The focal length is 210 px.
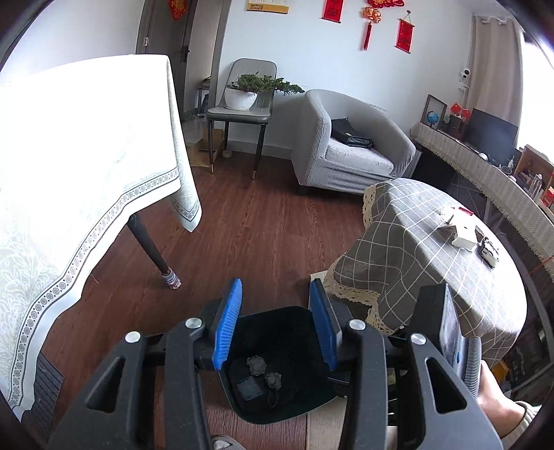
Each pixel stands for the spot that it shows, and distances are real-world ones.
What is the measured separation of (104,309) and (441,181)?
2.416m

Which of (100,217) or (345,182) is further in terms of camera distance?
(345,182)

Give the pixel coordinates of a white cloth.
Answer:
(69, 166)

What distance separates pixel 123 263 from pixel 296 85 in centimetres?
150.3

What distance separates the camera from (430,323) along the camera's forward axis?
0.116 metres

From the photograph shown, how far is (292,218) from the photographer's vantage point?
114.3 centimetres

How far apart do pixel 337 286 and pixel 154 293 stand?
24.93 inches

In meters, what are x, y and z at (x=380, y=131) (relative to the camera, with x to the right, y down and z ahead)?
(0.742, -0.694, 1.253)

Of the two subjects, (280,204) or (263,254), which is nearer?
(263,254)

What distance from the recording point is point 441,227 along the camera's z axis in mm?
330

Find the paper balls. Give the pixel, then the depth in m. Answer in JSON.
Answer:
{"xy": [257, 364], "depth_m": 0.527}

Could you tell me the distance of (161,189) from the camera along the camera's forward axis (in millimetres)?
373

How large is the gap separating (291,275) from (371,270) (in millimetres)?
512

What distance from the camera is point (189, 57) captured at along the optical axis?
1826 mm

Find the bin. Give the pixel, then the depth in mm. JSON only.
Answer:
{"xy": [277, 322], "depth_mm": 458}

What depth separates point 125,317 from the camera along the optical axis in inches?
22.24

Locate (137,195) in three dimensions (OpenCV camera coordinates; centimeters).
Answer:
(-25.2, -6.2, 32.7)

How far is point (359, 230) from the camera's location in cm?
116.2

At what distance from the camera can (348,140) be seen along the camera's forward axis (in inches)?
47.28

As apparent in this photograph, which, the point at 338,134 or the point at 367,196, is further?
the point at 338,134
